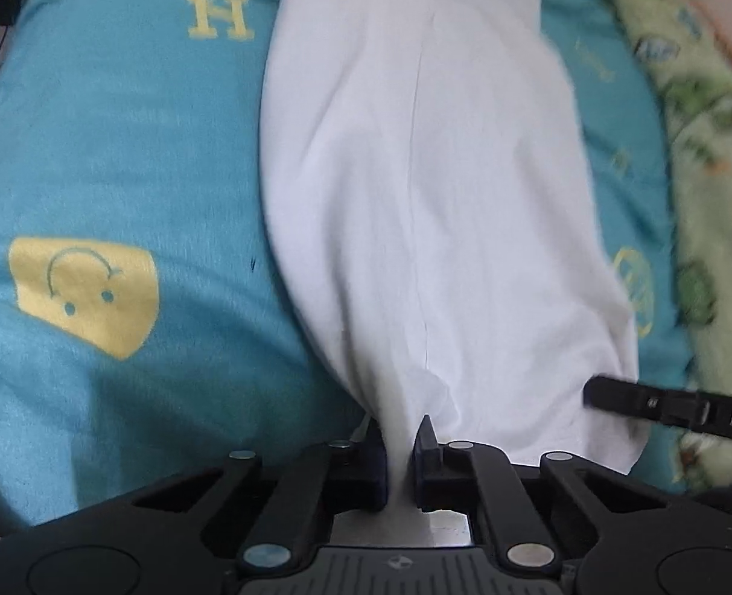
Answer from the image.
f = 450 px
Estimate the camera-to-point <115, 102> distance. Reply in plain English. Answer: Close to 194 mm.
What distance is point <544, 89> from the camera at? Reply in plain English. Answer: Close to 313 mm.
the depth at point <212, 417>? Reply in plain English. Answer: Close to 177 mm.
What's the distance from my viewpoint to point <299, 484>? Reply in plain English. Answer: 83 mm, roughly.
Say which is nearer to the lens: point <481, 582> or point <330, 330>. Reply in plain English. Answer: It's point <481, 582>.
